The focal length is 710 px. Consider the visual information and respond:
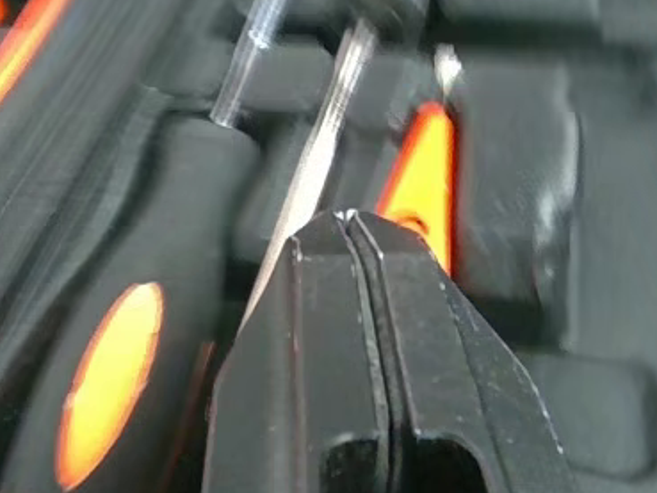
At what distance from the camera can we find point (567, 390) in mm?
108

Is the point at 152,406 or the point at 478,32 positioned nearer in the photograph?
the point at 152,406

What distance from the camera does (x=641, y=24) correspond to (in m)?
0.145

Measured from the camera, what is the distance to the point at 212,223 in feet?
0.392

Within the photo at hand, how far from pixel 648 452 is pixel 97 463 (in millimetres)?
77

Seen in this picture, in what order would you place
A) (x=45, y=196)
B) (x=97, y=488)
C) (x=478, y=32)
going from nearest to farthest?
(x=97, y=488), (x=45, y=196), (x=478, y=32)

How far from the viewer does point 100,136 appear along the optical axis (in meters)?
0.129

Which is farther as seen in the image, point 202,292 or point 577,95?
point 577,95

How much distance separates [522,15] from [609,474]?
9.4cm

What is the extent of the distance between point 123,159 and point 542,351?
0.082 metres

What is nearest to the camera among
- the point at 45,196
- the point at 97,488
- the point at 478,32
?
the point at 97,488

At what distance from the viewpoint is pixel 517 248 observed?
0.352 feet

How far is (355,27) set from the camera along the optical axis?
15.1cm

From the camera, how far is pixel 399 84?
13.2 cm

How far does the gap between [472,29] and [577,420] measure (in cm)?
8.7

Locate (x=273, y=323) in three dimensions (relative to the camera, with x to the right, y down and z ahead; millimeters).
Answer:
(-8, 10, 96)

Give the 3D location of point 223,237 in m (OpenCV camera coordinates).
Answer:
(-0.018, -0.002, 0.120)

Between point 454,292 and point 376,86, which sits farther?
point 376,86

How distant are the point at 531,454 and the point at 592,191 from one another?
3.22 inches

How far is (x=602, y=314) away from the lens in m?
0.119

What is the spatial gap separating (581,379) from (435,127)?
4.9 cm

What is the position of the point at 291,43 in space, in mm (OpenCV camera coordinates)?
(-8, -44, 149)

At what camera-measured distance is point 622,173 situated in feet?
0.444
